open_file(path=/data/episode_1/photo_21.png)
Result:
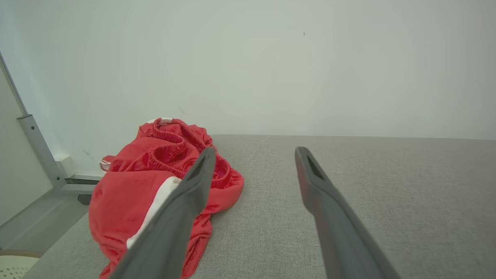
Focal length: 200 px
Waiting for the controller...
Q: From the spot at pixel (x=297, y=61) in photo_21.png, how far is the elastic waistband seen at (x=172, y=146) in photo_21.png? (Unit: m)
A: 0.461 meters
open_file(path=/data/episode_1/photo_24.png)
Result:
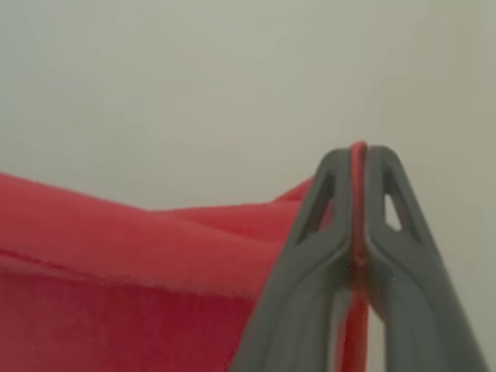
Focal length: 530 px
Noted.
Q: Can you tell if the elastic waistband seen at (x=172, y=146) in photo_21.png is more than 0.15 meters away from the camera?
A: yes
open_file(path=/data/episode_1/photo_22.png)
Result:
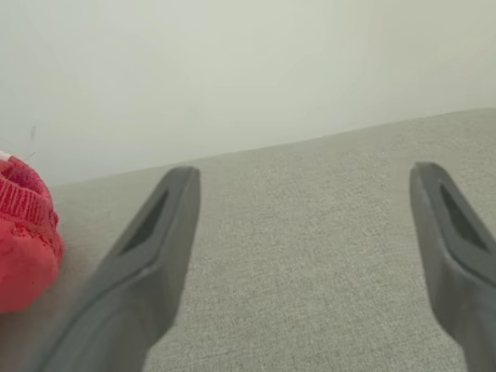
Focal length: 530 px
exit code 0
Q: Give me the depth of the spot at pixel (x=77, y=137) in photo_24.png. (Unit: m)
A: 0.571 meters
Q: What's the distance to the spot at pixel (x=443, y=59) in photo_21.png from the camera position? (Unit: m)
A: 0.535 meters
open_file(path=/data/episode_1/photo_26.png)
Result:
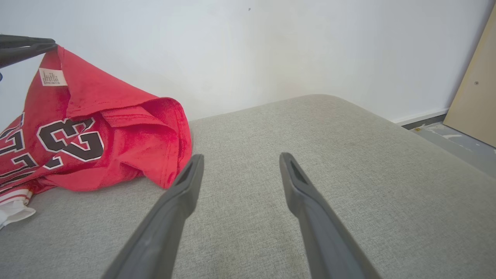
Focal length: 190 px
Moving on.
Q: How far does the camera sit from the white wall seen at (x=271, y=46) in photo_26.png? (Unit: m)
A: 0.549 meters
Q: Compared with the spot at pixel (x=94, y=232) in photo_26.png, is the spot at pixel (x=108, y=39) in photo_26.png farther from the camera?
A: yes
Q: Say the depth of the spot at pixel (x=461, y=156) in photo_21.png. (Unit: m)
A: 0.352 meters
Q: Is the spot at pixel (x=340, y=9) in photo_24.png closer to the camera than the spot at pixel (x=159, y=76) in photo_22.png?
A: yes
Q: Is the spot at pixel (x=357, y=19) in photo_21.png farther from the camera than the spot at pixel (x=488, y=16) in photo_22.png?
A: no
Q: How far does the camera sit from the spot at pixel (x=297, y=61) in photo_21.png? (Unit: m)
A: 0.596 meters
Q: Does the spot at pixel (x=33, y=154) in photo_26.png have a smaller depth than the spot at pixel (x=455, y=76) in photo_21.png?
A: yes
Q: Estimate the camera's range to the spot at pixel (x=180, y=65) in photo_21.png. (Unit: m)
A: 0.647 meters
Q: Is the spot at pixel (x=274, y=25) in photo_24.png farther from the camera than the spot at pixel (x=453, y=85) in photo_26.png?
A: no
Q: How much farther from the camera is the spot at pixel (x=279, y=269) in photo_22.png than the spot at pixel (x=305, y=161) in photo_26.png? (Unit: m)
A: 0.070 meters
